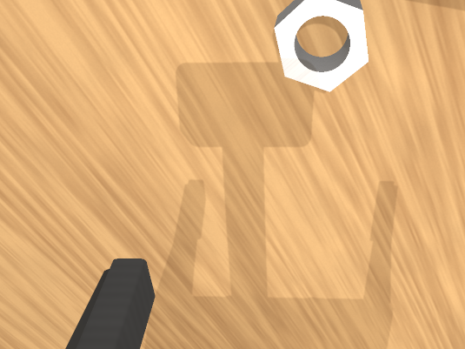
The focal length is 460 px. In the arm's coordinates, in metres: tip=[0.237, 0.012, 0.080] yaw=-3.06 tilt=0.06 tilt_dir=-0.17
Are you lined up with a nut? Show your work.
Nut: at (330, 64)
Where the gripper would land: (328, 75)
Error right in the picture ~ 0.001 m
Error up in the picture ~ 0.002 m
Picture right, in the arm's axes = (cos(yaw), sin(yaw)) = (cos(-3.06), sin(-3.06)) = (-0.997, -0.082)
Picture up, in the arm's axes = (-sin(yaw), cos(yaw)) = (0.082, -0.997)
Move = error right * picture right + error up * picture up = 0.001 * (-0.997, -0.082) + 0.002 * (0.082, -0.997) = (-0.001, -0.002) m
Target = tip + move = (0.237, 0.012) + (-0.001, -0.002) = (0.236, 0.010) m
Distance to move = sqrt((-0.001)**2 + (-0.002)**2) = 0.002 m
Lined up (within 0.02 m)? 0.002 < 0.02, so yes
